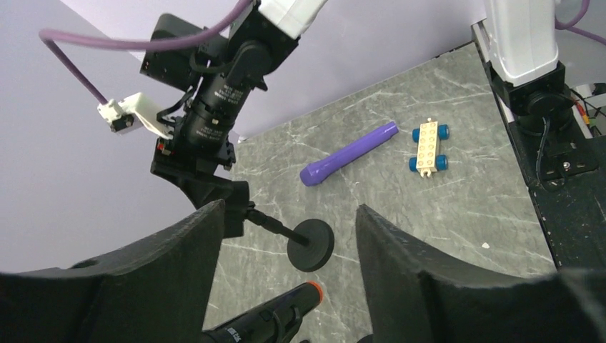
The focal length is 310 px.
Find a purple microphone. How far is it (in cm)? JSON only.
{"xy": [319, 169], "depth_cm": 67.9}
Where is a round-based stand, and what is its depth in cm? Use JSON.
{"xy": [310, 255], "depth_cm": 61.4}
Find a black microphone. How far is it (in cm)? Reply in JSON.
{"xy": [268, 324], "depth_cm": 27.2}
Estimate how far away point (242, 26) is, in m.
0.291
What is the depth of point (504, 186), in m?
0.477
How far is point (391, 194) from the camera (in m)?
0.587
